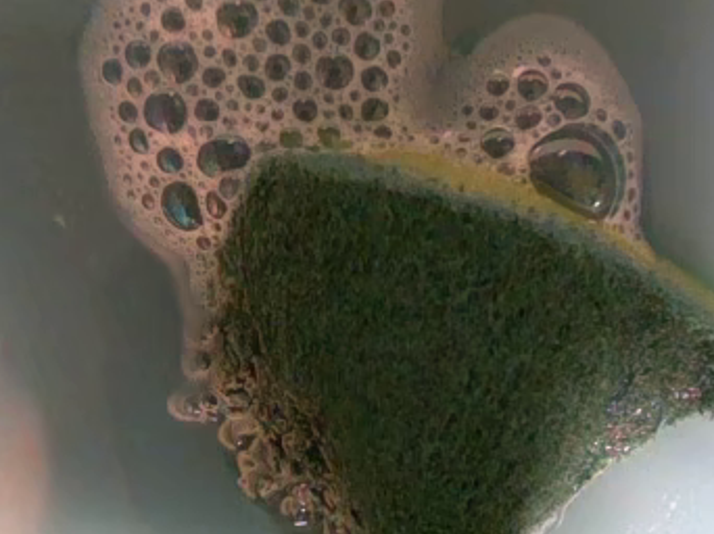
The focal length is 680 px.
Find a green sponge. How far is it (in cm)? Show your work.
Pixel: (456, 355)
Opposite edges: (240, 209), (552, 514)
Apparent size = sqrt((552 - 240)^2 + (514 - 209)^2) = 436 px
Actual size: about 5.0 cm
Depth = focal length * actual size / apparent size = 680 * 5.0 / 436 = 7.8 cm
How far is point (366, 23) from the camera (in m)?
0.074
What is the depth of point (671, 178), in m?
0.082
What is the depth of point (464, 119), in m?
0.078
